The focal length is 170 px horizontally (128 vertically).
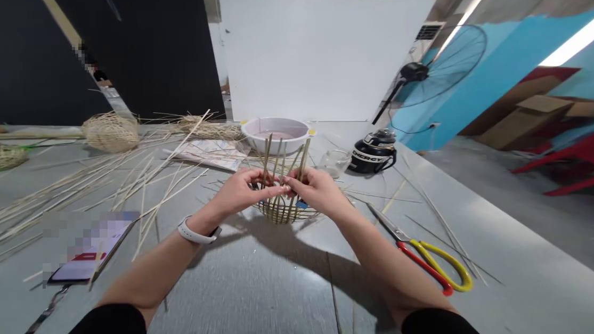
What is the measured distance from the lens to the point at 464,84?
1.938 meters

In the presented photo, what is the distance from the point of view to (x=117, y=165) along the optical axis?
0.487 meters

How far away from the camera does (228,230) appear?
364mm

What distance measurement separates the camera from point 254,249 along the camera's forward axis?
1.125 ft

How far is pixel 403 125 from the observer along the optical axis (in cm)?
226.9

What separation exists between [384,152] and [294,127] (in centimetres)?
38.7

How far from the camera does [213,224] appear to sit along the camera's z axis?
0.754ft

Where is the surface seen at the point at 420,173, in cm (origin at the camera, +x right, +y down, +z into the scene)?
(42.9, 2.8, 69.9)

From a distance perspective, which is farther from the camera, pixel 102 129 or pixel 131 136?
pixel 131 136

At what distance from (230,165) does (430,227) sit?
605 mm

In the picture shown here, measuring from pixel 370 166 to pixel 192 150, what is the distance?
0.671 metres

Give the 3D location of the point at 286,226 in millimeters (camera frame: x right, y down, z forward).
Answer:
(-29, 187, 400)

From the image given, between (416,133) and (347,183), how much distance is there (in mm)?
2453

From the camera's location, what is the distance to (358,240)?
264mm

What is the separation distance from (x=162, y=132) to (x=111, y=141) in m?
0.223

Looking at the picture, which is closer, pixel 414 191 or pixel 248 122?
pixel 414 191

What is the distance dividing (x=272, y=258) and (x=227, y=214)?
0.192 meters

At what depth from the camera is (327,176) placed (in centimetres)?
27.0

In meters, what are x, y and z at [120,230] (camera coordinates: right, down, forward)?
(-0.391, 0.187, 0.300)

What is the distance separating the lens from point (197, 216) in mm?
219
